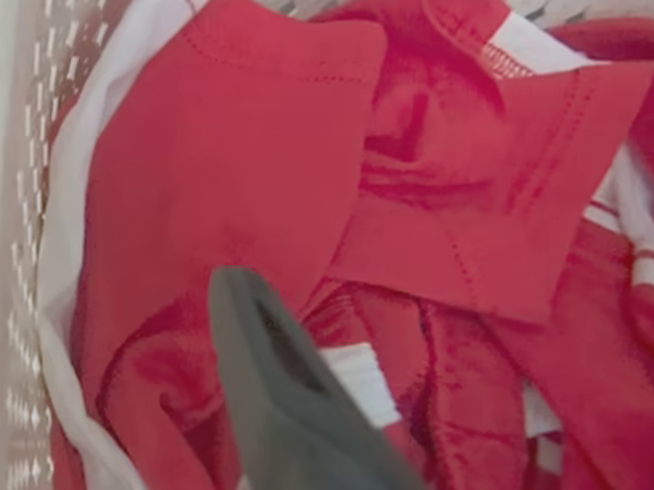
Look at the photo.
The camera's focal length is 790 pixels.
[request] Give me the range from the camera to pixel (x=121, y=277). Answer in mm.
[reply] Somewhere near 191 millimeters.
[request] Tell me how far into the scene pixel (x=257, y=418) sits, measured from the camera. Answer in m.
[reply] Roughly 0.091 meters.
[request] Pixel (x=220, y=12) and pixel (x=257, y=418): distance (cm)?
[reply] Close to 14.6 centimeters.
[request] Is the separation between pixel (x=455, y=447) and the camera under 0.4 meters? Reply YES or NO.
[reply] YES.
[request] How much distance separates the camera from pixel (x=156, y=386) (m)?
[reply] The camera is 0.196 meters from pixel (x=156, y=386).
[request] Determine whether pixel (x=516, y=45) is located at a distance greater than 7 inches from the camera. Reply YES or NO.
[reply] YES.
